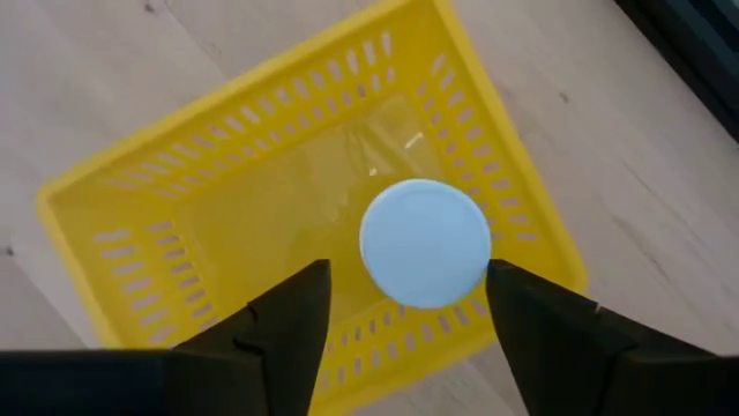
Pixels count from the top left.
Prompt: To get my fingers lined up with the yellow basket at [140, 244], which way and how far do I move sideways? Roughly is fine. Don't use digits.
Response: left ten centimetres

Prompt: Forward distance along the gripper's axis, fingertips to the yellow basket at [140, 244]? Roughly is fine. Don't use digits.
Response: four centimetres

